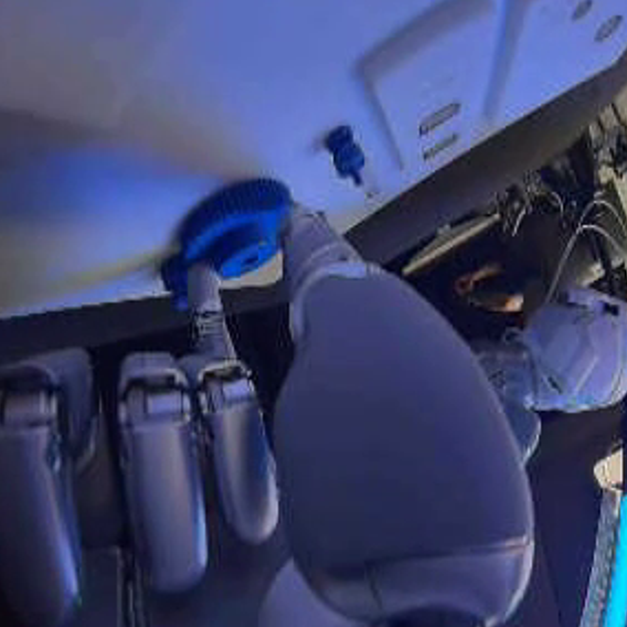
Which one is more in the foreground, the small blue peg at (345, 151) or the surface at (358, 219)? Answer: the small blue peg at (345, 151)
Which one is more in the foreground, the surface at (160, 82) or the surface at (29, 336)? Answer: the surface at (160, 82)
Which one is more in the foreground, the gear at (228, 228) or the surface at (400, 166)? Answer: the gear at (228, 228)
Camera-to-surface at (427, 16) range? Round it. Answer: 8 cm
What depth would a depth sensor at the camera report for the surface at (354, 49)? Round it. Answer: 8 cm
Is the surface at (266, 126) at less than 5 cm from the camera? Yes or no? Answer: no
